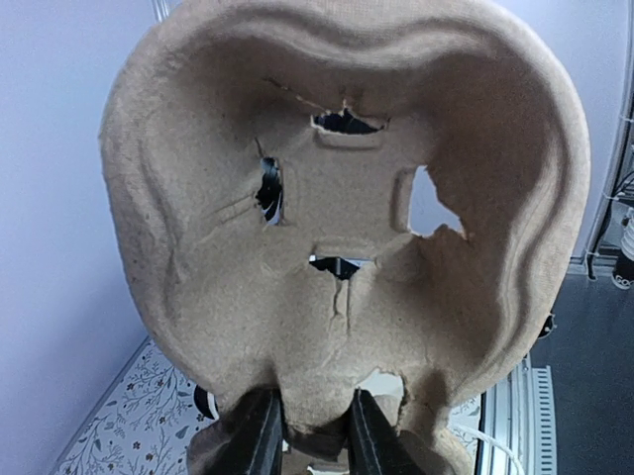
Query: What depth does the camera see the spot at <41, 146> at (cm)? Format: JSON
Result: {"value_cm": 45.8}
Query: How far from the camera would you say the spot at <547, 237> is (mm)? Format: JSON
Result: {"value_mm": 61}
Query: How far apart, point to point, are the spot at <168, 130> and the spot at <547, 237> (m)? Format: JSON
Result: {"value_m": 0.086}
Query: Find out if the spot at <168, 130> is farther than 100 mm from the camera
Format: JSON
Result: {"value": false}
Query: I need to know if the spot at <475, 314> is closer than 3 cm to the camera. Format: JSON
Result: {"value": false}
